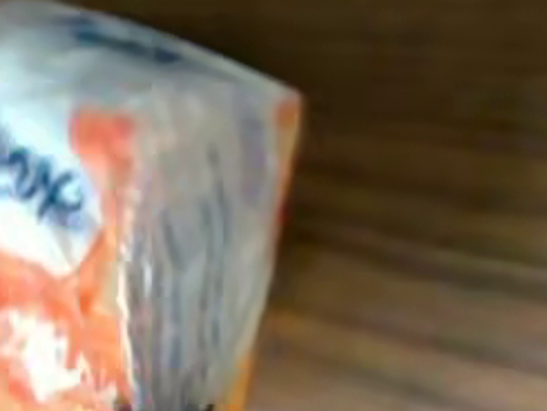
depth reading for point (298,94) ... 91 millimeters
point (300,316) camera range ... 105 millimeters
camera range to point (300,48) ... 89 millimeters
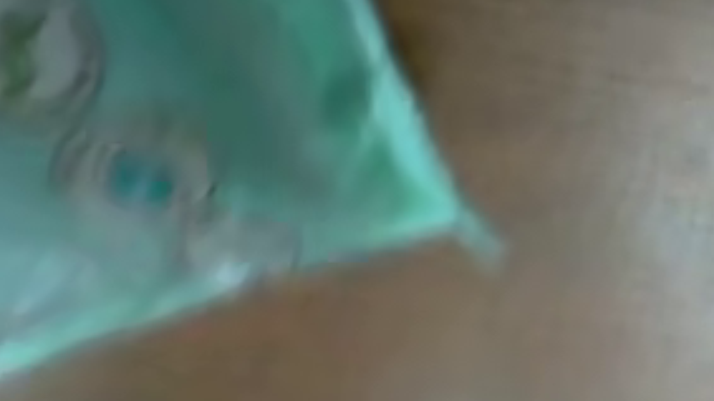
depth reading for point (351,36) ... 91 millimeters
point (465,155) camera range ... 107 millimeters
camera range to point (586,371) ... 136 millimeters
